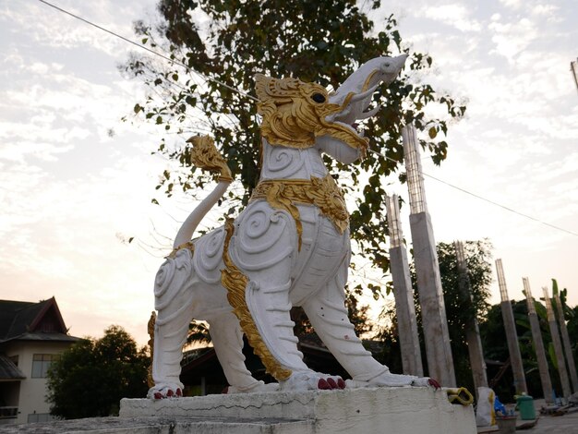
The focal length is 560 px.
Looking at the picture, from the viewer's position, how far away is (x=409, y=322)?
8.23 m

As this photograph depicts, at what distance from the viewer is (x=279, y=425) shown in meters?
2.18

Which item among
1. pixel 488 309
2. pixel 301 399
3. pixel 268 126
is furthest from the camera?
pixel 488 309

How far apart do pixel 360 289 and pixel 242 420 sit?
5.20 m

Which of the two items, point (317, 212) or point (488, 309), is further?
point (488, 309)

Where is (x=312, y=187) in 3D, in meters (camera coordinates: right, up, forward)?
(0.13, 0.17, 3.20)

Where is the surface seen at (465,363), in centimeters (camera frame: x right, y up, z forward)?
(480, -397, 1526)

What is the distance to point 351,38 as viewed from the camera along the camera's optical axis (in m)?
7.27

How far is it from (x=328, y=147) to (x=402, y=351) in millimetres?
5756

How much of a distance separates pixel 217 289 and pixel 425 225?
3439 mm

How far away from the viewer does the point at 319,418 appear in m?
2.34

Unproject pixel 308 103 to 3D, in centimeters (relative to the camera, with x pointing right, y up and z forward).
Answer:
(12, 68, 338)

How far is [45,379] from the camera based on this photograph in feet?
69.5

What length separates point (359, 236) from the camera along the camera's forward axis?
300 inches

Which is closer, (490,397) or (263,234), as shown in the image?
(263,234)

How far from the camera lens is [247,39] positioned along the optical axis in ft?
25.2

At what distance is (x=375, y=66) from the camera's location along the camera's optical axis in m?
3.44

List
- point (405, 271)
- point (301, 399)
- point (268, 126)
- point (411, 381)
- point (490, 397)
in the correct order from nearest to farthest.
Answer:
point (301, 399), point (411, 381), point (268, 126), point (405, 271), point (490, 397)

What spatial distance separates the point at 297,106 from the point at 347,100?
0.30 m

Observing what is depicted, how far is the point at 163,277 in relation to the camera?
3.67 m

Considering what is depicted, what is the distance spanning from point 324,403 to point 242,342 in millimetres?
1617

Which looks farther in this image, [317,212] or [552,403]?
[552,403]

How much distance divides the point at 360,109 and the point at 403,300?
5516 mm
